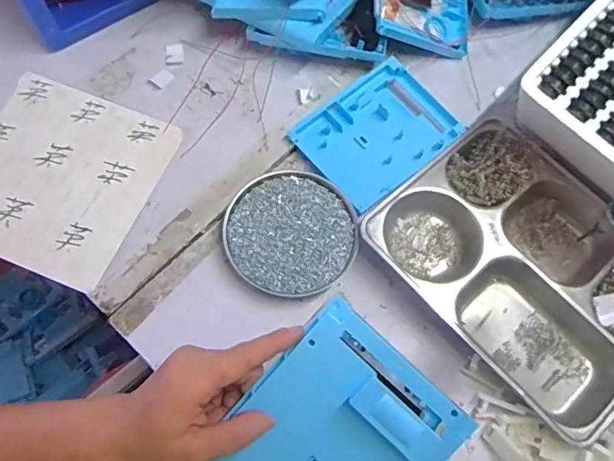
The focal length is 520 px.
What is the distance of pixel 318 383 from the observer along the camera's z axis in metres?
0.352

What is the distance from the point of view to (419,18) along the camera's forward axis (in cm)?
63.3

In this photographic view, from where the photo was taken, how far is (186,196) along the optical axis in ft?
1.845

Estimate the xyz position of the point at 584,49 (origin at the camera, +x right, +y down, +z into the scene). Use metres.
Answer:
(0.253, -0.165, 0.486)

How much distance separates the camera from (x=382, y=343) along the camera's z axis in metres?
0.356

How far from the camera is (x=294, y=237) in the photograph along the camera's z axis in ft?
1.786

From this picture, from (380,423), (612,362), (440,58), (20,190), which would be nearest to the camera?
(380,423)

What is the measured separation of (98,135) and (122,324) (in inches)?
8.66

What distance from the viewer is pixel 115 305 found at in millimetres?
514

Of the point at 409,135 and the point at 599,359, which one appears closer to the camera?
the point at 599,359

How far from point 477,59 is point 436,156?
16.7 cm

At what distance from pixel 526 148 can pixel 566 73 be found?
9.3cm

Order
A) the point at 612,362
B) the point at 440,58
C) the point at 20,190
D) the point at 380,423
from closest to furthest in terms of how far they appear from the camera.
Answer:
the point at 380,423
the point at 612,362
the point at 20,190
the point at 440,58

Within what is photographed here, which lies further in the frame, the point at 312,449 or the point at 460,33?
the point at 460,33

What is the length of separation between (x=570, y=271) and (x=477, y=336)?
130 millimetres

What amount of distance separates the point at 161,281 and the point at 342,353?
9.90 inches

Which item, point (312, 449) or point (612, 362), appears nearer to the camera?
point (312, 449)

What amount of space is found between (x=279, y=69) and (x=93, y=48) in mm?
229

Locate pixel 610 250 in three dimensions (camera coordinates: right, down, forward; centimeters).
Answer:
(30.8, 2.0, 54.1)

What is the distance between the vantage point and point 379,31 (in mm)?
600

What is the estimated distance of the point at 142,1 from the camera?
2.193 ft

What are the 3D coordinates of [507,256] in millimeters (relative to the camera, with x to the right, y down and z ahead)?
(200, 26, 530)

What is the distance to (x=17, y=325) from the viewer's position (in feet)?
3.642
